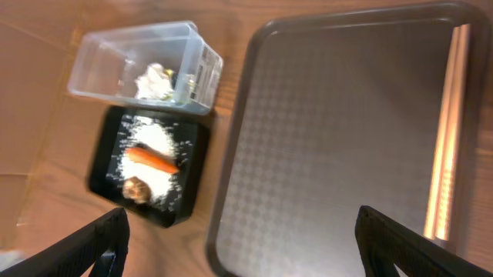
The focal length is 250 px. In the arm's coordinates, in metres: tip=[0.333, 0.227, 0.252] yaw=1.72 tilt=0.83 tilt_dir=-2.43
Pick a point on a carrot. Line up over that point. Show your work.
Carrot: pixel (141, 156)
Spot straight below the gripper: (348, 209)
Gap right in the picture: about -0.353 m
Gap up in the picture: about 0.088 m
Picture right, in the arm's axes = (cos(yaw), sin(yaw)) = (cos(1.72), sin(1.72)) = (-0.149, 0.989)
Picture up, in the arm's axes = (-sin(yaw), cos(yaw)) = (-0.989, -0.149)
Move = gap right * picture right + gap up * picture up = -0.353 * (-0.149, 0.989) + 0.088 * (-0.989, -0.149) = (-0.034, -0.362) m
New position = tip + move = (0.333, 0.227) + (-0.034, -0.362) = (0.299, -0.135) m
Distance to move = sqrt((-0.034)^2 + (-0.362)^2) = 0.364 m
Lined up already (within 0.02 m)? 0.364 >= 0.02, so no
